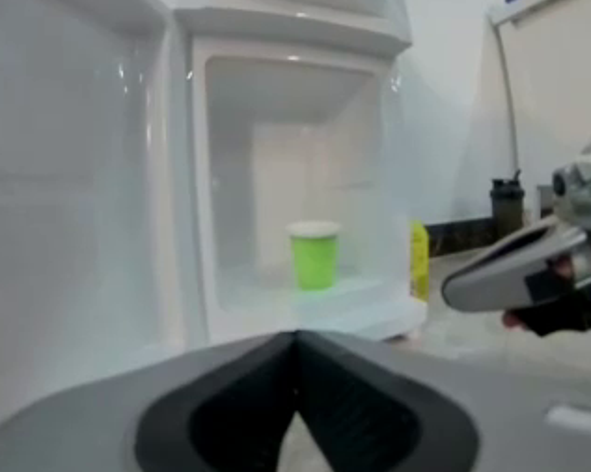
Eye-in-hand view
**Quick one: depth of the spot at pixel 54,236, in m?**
0.15 m

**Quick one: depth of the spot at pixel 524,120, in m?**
0.73 m

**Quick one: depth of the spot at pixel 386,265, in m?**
0.37 m

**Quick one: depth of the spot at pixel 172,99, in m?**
0.23 m

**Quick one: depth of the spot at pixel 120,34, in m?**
0.18 m

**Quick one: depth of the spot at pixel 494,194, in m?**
0.65 m

